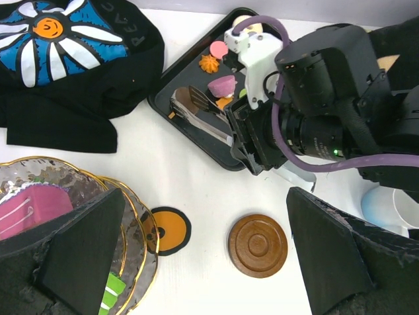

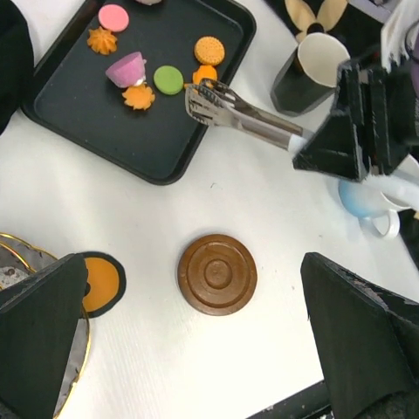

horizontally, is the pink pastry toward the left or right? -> left
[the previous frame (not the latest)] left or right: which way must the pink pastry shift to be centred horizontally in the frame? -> right
